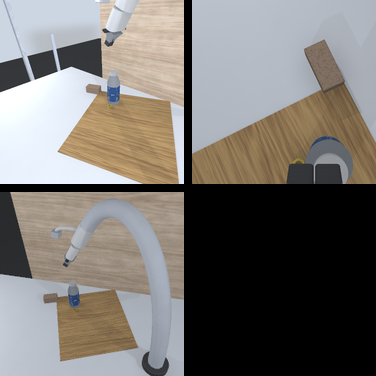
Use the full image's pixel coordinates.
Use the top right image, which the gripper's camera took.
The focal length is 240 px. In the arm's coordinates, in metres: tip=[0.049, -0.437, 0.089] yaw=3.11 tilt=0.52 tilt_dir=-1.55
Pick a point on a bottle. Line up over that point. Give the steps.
Bottle: pixel (330, 157)
Going straight down, the gripper lands at: (318, 150)
Gap right in the picture ≈ 0.010 m
Gap up in the picture ≈ -0.004 m
Picture right, in the arm's axes = (cos(yaw), sin(yaw)) = (cos(3.11), sin(3.11)) = (-1.000, 0.032)
Picture up, in the arm's axes = (-sin(yaw), cos(yaw)) = (-0.032, -1.000)
Move = gap right · picture right + gap up · picture up = 0.010 · (-1.000, 0.032) + (-0.004) · (-0.032, -1.000) = (-0.010, 0.004) m
Target = tip + move = (0.049, -0.437) + (-0.010, 0.004) = (0.039, -0.433) m
Length of the move = √((-0.010)² + 0.004²) = 0.011 m
Lined up to begin with (within 0.02 m)? 0.011 < 0.02, so yes
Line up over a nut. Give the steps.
Nut: pixel (298, 159)
Going straight down, the gripper lands at: (318, 150)
Gap right in the picture ≈ -0.028 m
Gap up in the picture ≈ -0.024 m
Picture right, in the arm's axes = (cos(yaw), sin(yaw)) = (cos(3.11), sin(3.11)) = (-1.000, 0.032)
Picture up, in the arm's axes = (-sin(yaw), cos(yaw)) = (-0.032, -1.000)
Move = gap right · picture right + gap up · picture up = -0.028 · (-1.000, 0.032) + (-0.024) · (-0.032, -1.000) = (0.029, 0.023) m
Target = tip + move = (0.049, -0.437) + (0.029, 0.023) = (0.078, -0.414) m
Length of the move = √(0.029² + 0.023²) = 0.037 m
Lined up to begin with (within 0.02 m)? 0.037 ≥ 0.02, so no
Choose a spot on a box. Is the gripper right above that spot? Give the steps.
Box: pixel (324, 66)
Going straight down, the gripper lands at: (318, 150)
Gap right in the picture ≈ 0.008 m
Gap up in the picture ≈ 0.100 m
Picture right, in the arm's axes = (cos(yaw), sin(yaw)) = (cos(3.11), sin(3.11)) = (-1.000, 0.032)
Picture up, in the arm's axes = (-sin(yaw), cos(yaw)) = (-0.032, -1.000)
Move = gap right · picture right + gap up · picture up = 0.008 · (-1.000, 0.032) + 0.100 · (-0.032, -1.000) = (-0.011, -0.100) m
Target = tip + move = (0.049, -0.437) + (-0.011, -0.100) = (0.038, -0.537) m
Length of the move = √((-0.011)² + (-0.100)²) = 0.101 m
Lined up (within 0.02 m)? 0.101 ≥ 0.02, so no
